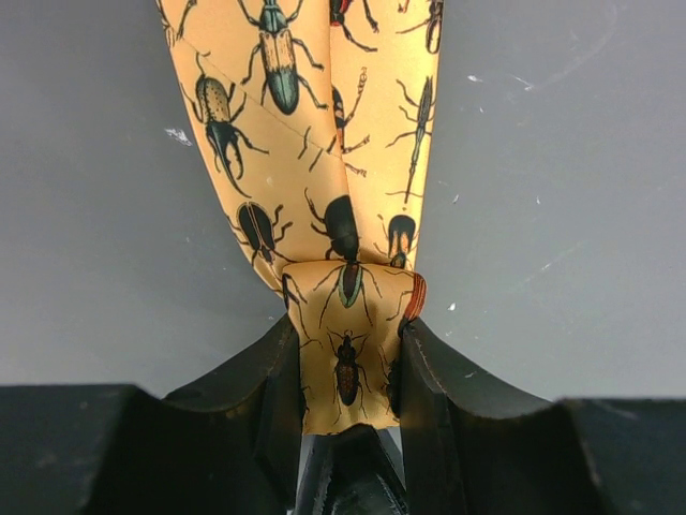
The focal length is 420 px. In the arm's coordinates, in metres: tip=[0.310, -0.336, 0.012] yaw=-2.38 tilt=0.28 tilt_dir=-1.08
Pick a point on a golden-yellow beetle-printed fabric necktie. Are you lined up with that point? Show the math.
Golden-yellow beetle-printed fabric necktie: at (291, 141)
Where the gripper would land: (351, 312)
Offset right in the picture ≈ -0.014 m
Offset up in the picture ≈ 0.066 m
Picture right, in the arm's axes = (cos(yaw), sin(yaw)) = (cos(-2.38), sin(-2.38)) = (-0.724, -0.690)
Picture up, in the arm's axes = (-sin(yaw), cos(yaw)) = (0.690, -0.724)
Move = offset right * picture right + offset up * picture up = -0.014 * (-0.724, -0.690) + 0.066 * (0.690, -0.724) = (0.056, -0.038) m
New position = tip + move = (0.310, -0.336) + (0.056, -0.038) = (0.366, -0.374) m
Length of the move = sqrt(0.056^2 + (-0.038)^2) = 0.068 m
Lined up (within 0.02 m)? 0.068 >= 0.02, so no
